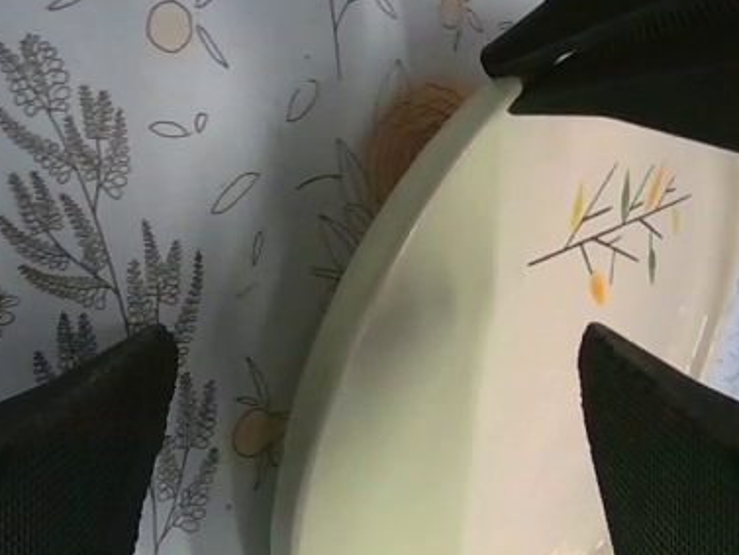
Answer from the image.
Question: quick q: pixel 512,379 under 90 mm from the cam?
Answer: No.

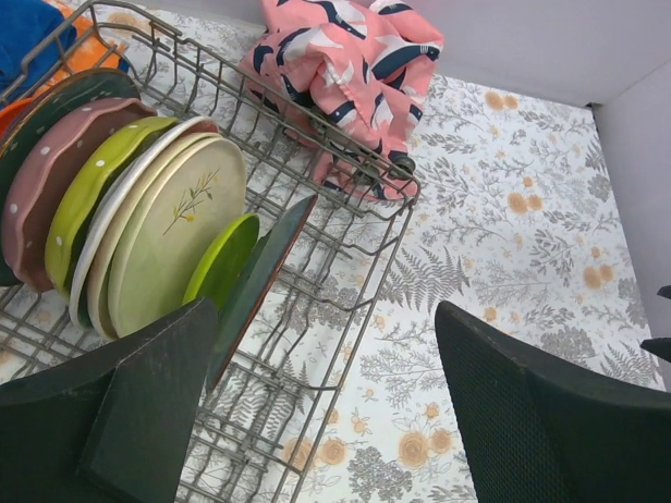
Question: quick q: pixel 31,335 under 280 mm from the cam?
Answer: No.

